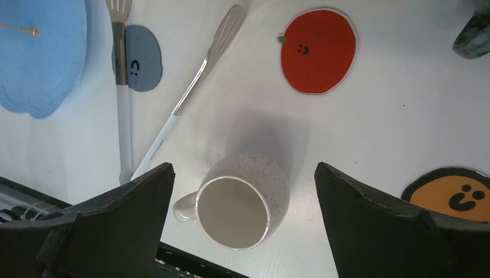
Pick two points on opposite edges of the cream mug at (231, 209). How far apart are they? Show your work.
True span ≈ 10.0 cm
Opposite edges: (207, 234), (277, 165)
Span in pixels = √((277 - 207)² + (234 - 165)²) = 98 px
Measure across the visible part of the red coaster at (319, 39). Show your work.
True span ≈ 7.8 cm
Opposite edges: (280, 56), (356, 47)
Span in pixels = √((356 - 280)² + (56 - 47)²) = 77 px
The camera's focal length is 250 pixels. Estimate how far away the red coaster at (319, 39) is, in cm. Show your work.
Distance = focal length · true span / span in pixels = 250 · 7.8 / 77 = 25.3 cm
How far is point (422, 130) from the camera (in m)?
0.251
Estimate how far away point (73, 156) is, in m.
0.412
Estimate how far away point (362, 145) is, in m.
0.271
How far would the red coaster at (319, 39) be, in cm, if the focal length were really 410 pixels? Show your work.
Distance = focal length · true span / span in pixels = 410 · 7.8 / 77 = 41.5 cm
